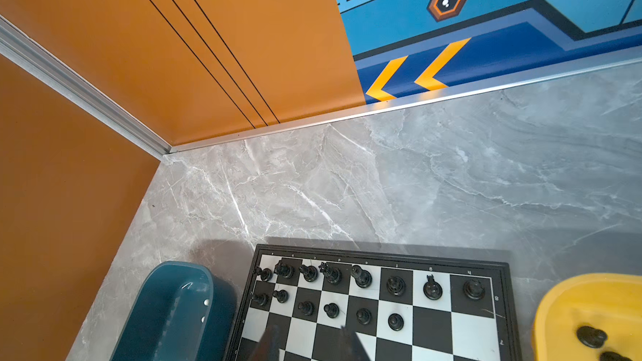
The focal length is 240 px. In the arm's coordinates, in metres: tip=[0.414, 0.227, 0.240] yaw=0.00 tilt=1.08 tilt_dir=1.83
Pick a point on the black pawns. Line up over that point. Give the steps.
Black pawns: at (331, 309)
Going straight down, the gripper lands at: (392, 350)
Error right in the picture ≈ -0.058 m
Error up in the picture ≈ 0.039 m
Picture right, in the arm's axes = (cos(yaw), sin(yaw)) = (cos(0.00), sin(0.00)) = (1.000, 0.000)
Picture up, in the arm's axes = (-sin(yaw), cos(yaw)) = (0.000, 1.000)
Move = error right × picture right + error up × picture up = -0.058 × (1.000, 0.000) + 0.039 × (0.000, 1.000) = (-0.058, 0.039) m
New position = tip + move = (0.414, 0.227) + (-0.058, 0.039) = (0.356, 0.266) m
Distance to move = √((-0.058)² + 0.039²) = 0.070 m
Lined up before moving (within 0.02 m)? 0.070 ≥ 0.02, so no
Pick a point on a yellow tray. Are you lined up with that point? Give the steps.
Yellow tray: at (545, 308)
Going straight down, the gripper lands at: (392, 350)
Error right in the picture ≈ 0.122 m
Error up in the picture ≈ 0.022 m
Picture right, in the arm's axes = (cos(yaw), sin(yaw)) = (cos(0.00), sin(0.00)) = (1.000, 0.000)
Picture up, in the arm's axes = (-sin(yaw), cos(yaw)) = (0.000, 1.000)
Move = error right × picture right + error up × picture up = 0.122 × (1.000, 0.000) + 0.022 × (0.000, 1.000) = (0.122, 0.022) m
New position = tip + move = (0.414, 0.227) + (0.122, 0.022) = (0.536, 0.249) m
Distance to move = √(0.122² + 0.022²) = 0.124 m
Lined up (within 0.02 m)? 0.124 ≥ 0.02, so no
